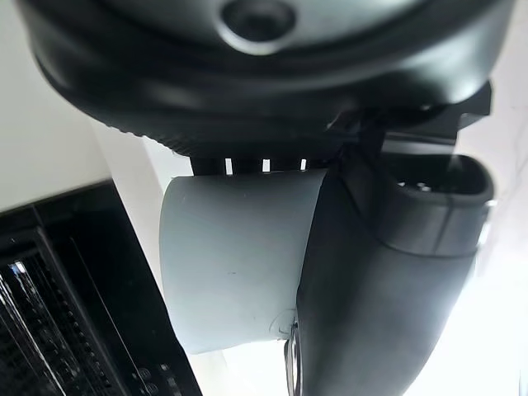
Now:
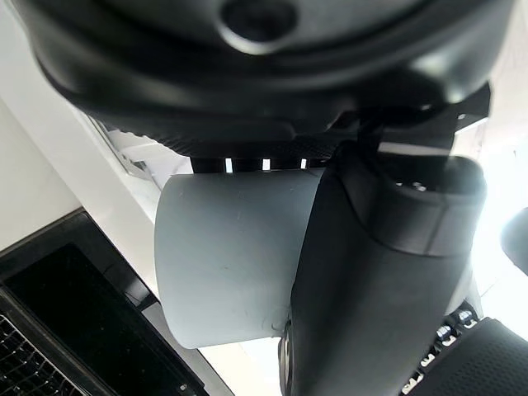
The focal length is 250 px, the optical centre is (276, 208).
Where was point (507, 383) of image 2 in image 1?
out of view
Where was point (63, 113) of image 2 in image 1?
hidden
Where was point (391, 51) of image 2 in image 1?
on the gripper
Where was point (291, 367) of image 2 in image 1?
on the gripper
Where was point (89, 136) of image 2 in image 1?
hidden
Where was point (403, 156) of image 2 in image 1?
on the gripper
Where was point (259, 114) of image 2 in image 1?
on the gripper
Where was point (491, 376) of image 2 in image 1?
out of view
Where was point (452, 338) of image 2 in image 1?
out of view
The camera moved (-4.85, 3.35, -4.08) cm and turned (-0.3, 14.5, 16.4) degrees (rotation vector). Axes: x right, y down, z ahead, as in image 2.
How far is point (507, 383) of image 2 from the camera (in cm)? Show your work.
Same point in image 1: out of view, so can't triangulate
Estimated depth ≈ 12.6 cm
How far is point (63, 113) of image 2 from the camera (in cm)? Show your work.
Same point in image 1: hidden, so can't triangulate
Estimated depth ≈ 21.1 cm
